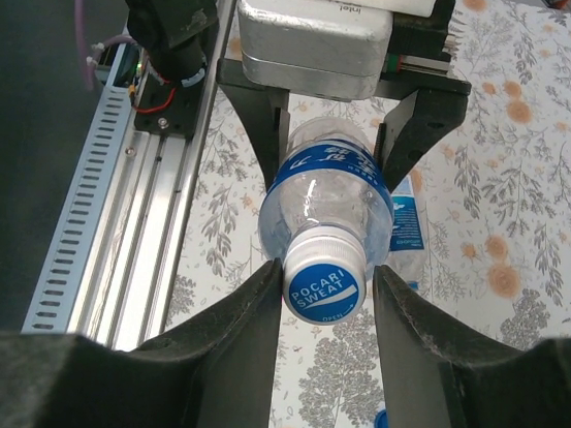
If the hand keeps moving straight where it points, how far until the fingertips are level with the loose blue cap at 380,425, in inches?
1.0 in
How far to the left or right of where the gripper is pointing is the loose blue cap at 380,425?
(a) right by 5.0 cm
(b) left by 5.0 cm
a
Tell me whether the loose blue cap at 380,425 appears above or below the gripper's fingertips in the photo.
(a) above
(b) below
b
